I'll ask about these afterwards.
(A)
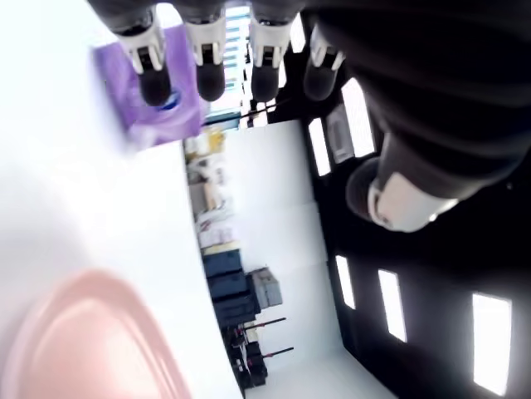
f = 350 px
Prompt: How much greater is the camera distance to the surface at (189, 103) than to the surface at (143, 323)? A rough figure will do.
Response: 102 mm

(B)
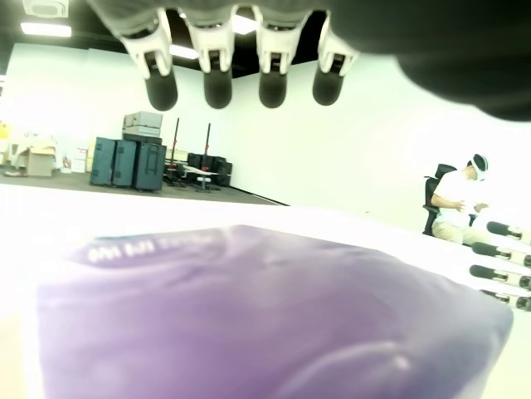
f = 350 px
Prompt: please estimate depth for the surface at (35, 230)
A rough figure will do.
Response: 312 mm

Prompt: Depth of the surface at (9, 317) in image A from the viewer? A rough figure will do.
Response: 74 mm

